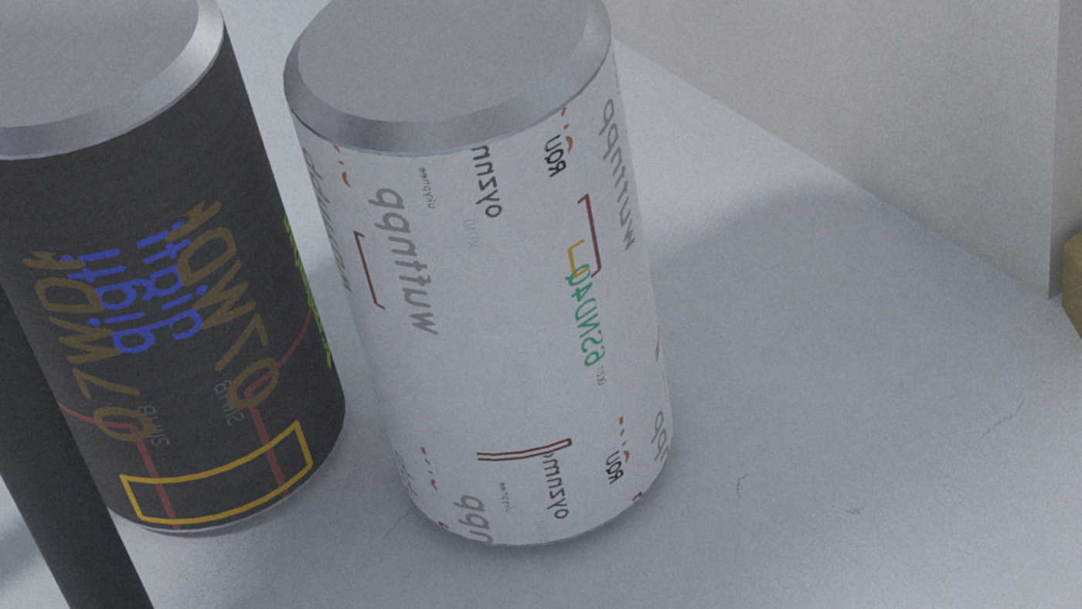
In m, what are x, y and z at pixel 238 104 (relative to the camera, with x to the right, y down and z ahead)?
(-0.064, -0.042, 0.392)

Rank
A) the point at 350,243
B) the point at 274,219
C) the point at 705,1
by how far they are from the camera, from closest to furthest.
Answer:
the point at 350,243
the point at 274,219
the point at 705,1

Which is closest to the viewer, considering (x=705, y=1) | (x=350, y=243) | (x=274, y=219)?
(x=350, y=243)

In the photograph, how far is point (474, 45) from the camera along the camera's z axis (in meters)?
0.36

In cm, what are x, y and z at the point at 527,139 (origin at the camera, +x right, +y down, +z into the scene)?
(-0.3, -3.1, 34.8)

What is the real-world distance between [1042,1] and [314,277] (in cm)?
20.9

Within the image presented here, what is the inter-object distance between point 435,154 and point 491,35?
0.104 feet

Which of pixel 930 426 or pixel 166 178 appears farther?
pixel 930 426

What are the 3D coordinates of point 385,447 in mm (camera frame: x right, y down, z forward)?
(-38, 35, 456)

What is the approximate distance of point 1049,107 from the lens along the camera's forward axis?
0.42m

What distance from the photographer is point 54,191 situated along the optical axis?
0.37m

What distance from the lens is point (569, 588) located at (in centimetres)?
41.5

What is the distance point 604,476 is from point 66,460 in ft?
0.39

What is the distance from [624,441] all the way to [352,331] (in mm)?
107

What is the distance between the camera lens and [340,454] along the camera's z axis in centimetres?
45.7

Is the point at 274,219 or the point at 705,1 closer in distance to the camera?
the point at 274,219

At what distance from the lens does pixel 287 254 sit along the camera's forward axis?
42.0 centimetres

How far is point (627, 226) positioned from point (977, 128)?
0.359ft

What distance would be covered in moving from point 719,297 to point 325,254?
11.2 cm

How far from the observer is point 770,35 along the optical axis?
49.8cm

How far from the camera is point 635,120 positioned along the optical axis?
0.54 metres

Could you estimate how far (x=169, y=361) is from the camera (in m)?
0.40
